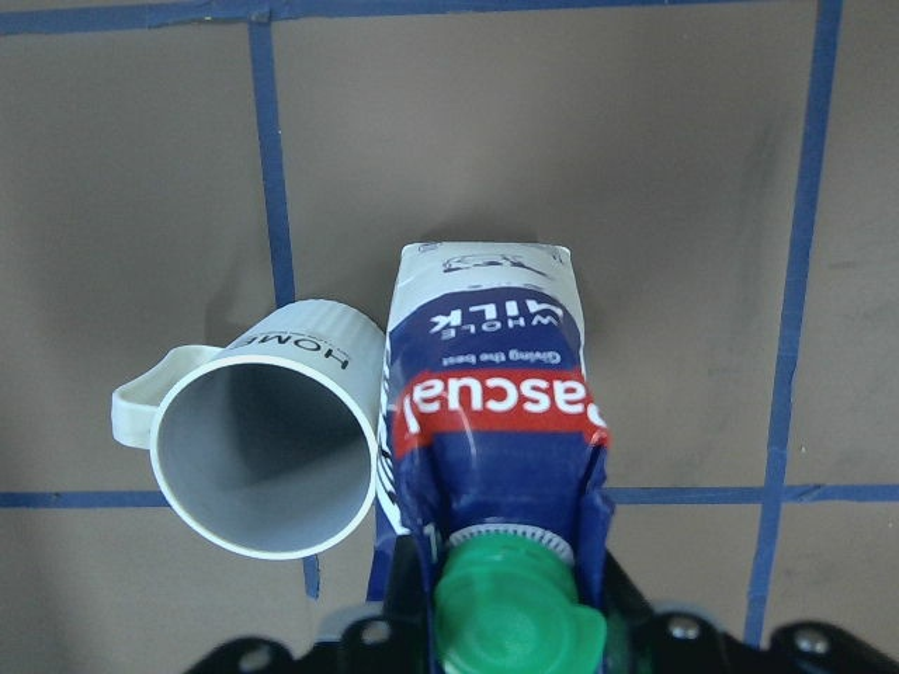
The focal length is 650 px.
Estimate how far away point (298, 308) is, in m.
0.298
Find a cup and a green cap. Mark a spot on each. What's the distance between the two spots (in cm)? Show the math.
Cup: pixel (257, 427), depth: about 31.3 cm
Green cap: pixel (510, 614), depth: about 12.6 cm
Offset across the image: about 10.7 cm
Depth offset = 31.3 - 12.6 = 18.7 cm
Straight-line distance = sqrt(offset across the image^2 + depth offset^2) = sqrt(10.7^2 + 18.7^2) = 21.5 cm
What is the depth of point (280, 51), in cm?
28.3
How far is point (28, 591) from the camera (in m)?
0.374
